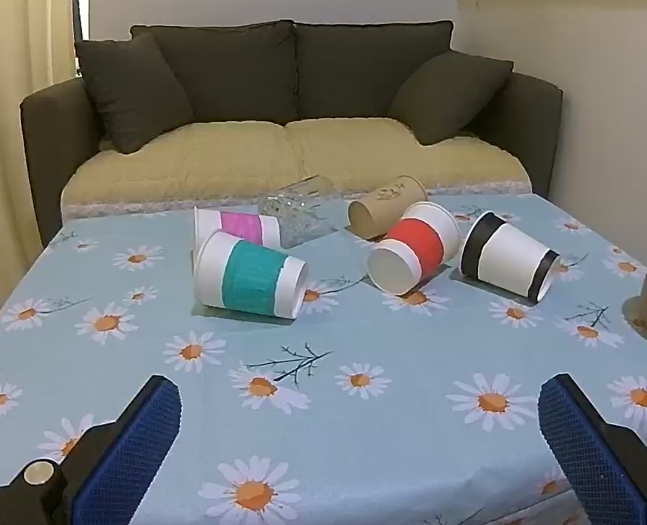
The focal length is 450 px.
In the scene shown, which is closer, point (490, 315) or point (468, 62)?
point (490, 315)

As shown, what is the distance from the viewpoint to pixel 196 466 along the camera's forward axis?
25.9 cm

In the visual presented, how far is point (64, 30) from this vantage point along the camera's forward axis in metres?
1.305

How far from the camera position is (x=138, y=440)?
8.8cm

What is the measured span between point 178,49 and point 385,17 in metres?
0.743

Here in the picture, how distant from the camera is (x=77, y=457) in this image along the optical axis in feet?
0.246

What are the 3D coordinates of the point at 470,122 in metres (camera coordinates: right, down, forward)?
(0.422, -0.409, 1.209)

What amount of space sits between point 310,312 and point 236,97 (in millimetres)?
1088

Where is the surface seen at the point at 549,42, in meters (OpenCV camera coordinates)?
(0.592, -0.591, 0.982)

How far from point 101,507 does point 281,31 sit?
1462 millimetres

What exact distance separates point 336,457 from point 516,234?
0.951ft

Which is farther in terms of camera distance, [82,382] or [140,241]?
[140,241]

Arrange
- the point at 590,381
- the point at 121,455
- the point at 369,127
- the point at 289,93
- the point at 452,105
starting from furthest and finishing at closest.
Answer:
the point at 289,93
the point at 369,127
the point at 452,105
the point at 590,381
the point at 121,455

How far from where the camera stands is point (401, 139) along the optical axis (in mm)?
1117

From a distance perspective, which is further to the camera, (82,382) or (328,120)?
(328,120)

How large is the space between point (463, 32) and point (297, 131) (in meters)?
0.787

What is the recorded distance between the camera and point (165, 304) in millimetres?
426

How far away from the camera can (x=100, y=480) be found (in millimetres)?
71

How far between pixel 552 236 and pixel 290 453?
1.575 feet

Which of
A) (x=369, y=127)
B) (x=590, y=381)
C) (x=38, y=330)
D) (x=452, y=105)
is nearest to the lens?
(x=590, y=381)

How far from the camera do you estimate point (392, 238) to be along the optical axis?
43.7cm

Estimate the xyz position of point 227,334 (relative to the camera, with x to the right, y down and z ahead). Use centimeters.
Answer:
(-8.5, 6.3, 38.6)

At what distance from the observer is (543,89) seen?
3.168ft
